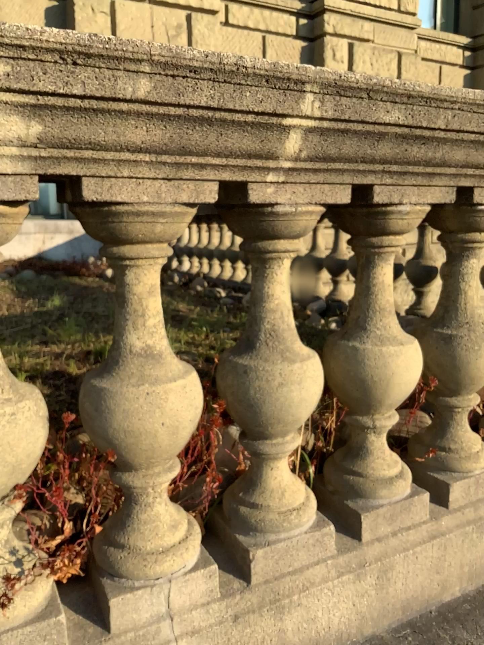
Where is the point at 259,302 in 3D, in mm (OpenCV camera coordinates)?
(34, -23, 972)

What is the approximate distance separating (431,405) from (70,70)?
3.47 ft

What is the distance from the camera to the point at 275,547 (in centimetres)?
100

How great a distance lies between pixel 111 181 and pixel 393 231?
1.86 ft

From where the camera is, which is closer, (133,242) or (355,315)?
(133,242)

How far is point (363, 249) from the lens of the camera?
1.09 metres

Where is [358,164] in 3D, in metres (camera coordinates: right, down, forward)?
(0.20, -0.26, 0.91)

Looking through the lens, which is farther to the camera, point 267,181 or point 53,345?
point 53,345

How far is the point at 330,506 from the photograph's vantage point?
3.84 feet

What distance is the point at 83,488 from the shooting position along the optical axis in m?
1.08

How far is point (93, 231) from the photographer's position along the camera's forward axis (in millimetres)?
797

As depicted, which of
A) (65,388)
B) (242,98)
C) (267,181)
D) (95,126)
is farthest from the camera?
(65,388)

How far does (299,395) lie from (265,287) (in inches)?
8.1

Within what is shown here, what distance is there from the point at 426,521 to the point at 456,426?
9.4 inches

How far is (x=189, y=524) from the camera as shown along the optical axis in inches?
37.9

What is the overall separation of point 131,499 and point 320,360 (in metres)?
0.49

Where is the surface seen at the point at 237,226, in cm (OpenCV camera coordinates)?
(-1, -16, 95)

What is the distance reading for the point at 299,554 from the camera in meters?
1.02

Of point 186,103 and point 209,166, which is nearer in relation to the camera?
point 186,103

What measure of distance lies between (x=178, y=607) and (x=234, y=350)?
1.46 ft

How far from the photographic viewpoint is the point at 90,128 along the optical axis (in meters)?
0.68

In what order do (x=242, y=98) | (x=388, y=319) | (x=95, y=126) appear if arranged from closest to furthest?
(x=95, y=126)
(x=242, y=98)
(x=388, y=319)

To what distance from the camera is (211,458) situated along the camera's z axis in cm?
103
